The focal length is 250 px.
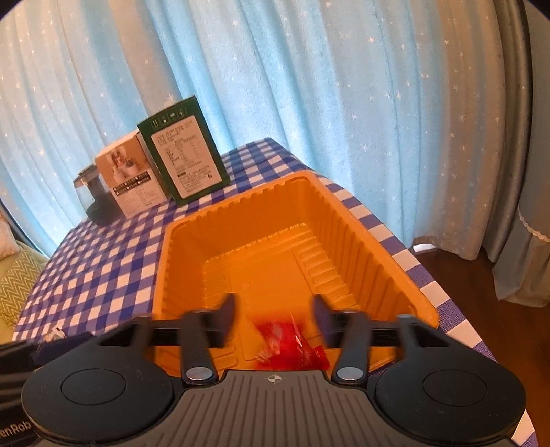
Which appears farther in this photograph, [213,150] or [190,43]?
[190,43]

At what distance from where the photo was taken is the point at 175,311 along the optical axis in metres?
0.240

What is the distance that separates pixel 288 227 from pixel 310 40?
1.955 ft

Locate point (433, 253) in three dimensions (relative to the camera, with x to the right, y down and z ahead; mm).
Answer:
(811, 78, 1131)

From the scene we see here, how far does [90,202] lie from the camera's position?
60.7 cm

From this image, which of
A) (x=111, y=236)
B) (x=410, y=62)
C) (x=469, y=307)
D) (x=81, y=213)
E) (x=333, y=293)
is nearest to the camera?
(x=333, y=293)

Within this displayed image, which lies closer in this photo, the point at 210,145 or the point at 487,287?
the point at 210,145

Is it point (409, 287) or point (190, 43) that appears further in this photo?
point (190, 43)

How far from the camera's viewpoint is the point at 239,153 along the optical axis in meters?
0.690

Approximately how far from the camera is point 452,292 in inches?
37.47

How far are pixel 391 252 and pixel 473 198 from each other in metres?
0.930

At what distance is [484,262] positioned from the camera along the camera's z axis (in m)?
0.974

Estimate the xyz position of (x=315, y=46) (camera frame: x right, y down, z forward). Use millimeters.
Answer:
(119, -553, 587)

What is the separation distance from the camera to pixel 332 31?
54.6cm

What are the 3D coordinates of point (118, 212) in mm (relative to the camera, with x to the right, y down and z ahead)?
(-434, -72, 627)

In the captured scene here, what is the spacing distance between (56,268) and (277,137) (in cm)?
78.0

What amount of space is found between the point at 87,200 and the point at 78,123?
0.394 metres

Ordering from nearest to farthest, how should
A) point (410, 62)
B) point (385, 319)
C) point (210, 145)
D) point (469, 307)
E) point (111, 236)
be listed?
point (385, 319) < point (210, 145) < point (111, 236) < point (410, 62) < point (469, 307)

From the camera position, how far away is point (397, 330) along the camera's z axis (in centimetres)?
7.9

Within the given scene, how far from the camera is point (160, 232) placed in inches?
18.50

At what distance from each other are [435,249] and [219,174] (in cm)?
115.4

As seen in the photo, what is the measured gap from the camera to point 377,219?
1.059ft

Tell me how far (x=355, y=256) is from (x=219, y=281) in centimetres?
17.8
